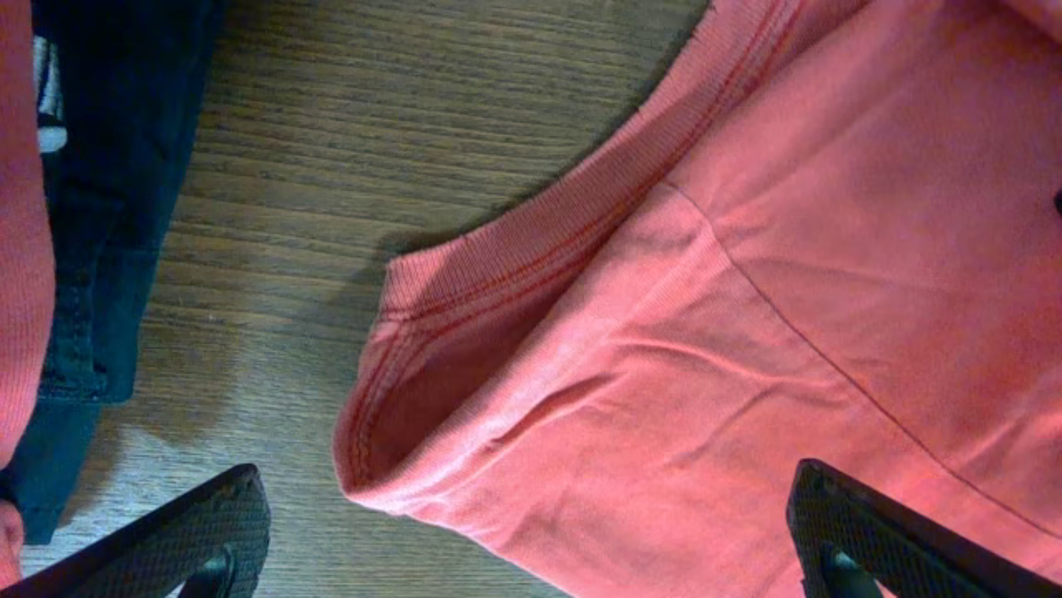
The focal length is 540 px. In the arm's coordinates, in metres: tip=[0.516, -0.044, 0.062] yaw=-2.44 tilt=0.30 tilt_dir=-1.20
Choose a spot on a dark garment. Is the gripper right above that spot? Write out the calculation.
Dark garment: pixel (135, 44)
Spot straight below the gripper: (506, 382)
Offset right in the picture ~ -0.079 m
Offset up in the picture ~ 0.083 m
Picture right, in the arm's axes = (cos(yaw), sin(yaw)) = (cos(-2.44), sin(-2.44)) = (-0.764, -0.645)
Picture up, in the arm's axes = (-sin(yaw), cos(yaw)) = (0.645, -0.764)
Move = offset right * picture right + offset up * picture up = -0.079 * (-0.764, -0.645) + 0.083 * (0.645, -0.764) = (0.114, -0.012) m
Goal = tip + move = (0.516, -0.044) + (0.114, -0.012) = (0.630, -0.056) m
Distance to move = sqrt(0.114**2 + (-0.012)**2) = 0.115 m
Lined up (within 0.02 m)? 0.115 >= 0.02, so no
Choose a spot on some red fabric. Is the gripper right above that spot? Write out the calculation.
Red fabric: pixel (765, 298)
Spot straight below the gripper: (506, 382)
Offset right in the picture ~ 0.079 m
Offset up in the picture ~ 0.024 m
Picture right, in the arm's axes = (cos(yaw), sin(yaw)) = (cos(-2.44), sin(-2.44)) = (-0.764, -0.645)
Picture up, in the arm's axes = (-sin(yaw), cos(yaw)) = (0.645, -0.764)
Move = offset right * picture right + offset up * picture up = 0.079 * (-0.764, -0.645) + 0.024 * (0.645, -0.764) = (-0.045, -0.069) m
Goal = tip + move = (0.516, -0.044) + (-0.045, -0.069) = (0.471, -0.113) m
Distance to move = sqrt((-0.045)**2 + (-0.069)**2) = 0.082 m
Lined up (within 0.02 m)? 0.082 >= 0.02, so no
